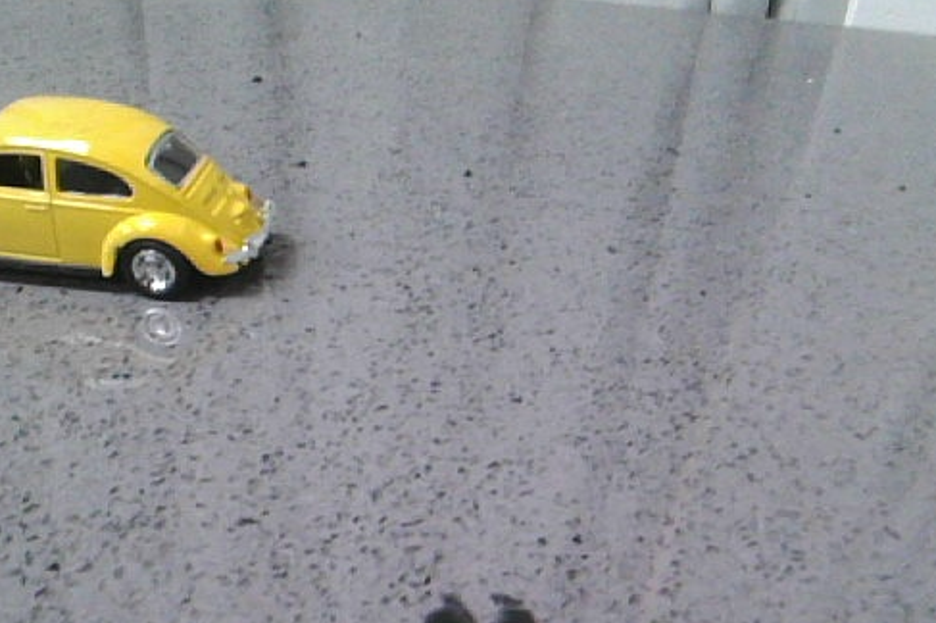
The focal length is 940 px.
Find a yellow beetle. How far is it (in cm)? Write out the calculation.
Position in the image: (70, 181)
Opposite edges: (58, 264), (74, 98)
Size in pixels = sqrt((74 - 58)^2 + (264 - 98)^2) = 167 px
Physical size ≈ 4.7 cm
Depth = focal length * physical size / size in pixels = 940 * 4.7 / 167 = 26.5 cm
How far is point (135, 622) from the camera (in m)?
0.17
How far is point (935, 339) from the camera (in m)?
0.28
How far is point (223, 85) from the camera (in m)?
0.40
